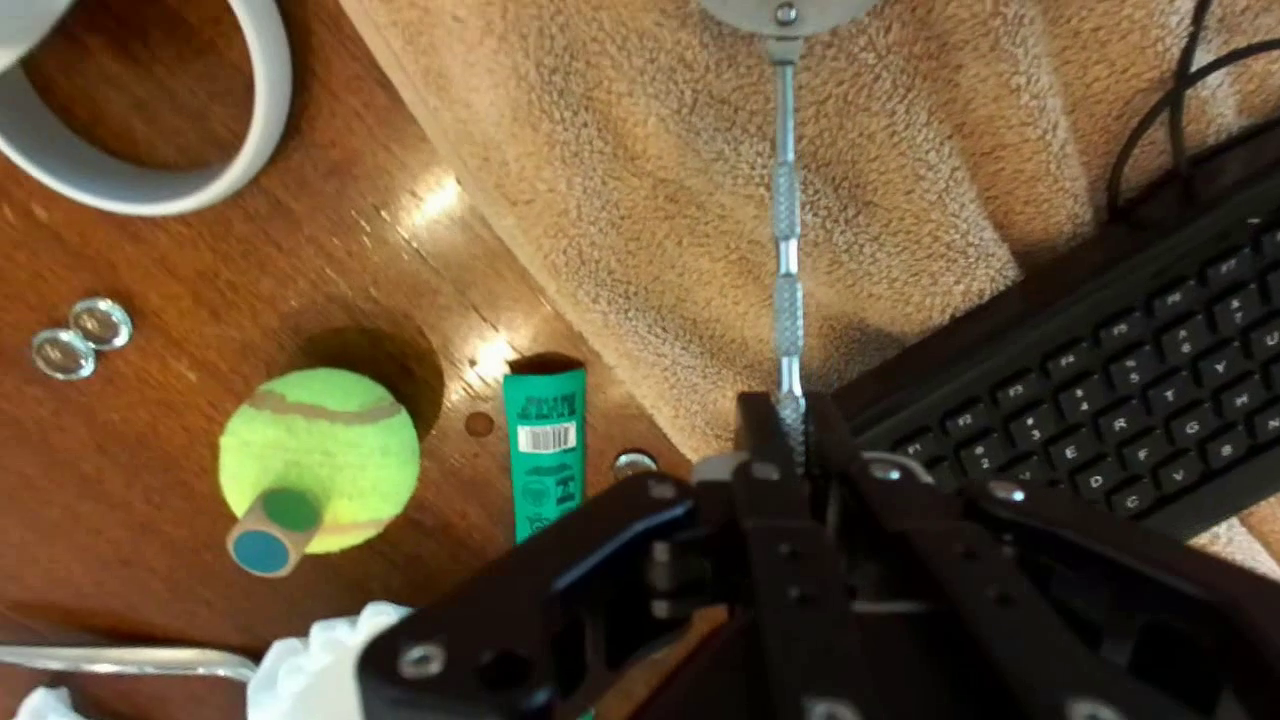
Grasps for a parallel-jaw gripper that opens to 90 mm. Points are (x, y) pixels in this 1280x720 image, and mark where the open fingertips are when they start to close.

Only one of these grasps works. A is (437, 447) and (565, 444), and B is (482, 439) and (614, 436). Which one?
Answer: B

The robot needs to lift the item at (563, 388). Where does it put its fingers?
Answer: [[485, 442], [612, 437]]

